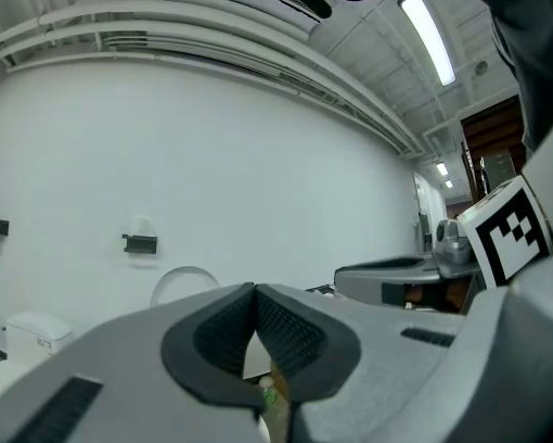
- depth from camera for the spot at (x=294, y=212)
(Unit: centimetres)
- 126.0 centimetres
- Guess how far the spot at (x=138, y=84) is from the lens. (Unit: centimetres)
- 71.2 centimetres
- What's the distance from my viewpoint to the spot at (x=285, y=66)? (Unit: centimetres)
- 114.0 centimetres
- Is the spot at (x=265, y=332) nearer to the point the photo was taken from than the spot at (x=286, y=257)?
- yes
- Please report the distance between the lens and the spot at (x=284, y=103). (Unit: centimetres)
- 138.2 centimetres
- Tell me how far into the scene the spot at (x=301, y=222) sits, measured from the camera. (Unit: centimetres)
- 128.6 centimetres
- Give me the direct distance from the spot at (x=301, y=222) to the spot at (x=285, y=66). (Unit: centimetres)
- 141.9 centimetres
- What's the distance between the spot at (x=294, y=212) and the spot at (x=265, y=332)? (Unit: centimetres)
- 118.4 centimetres
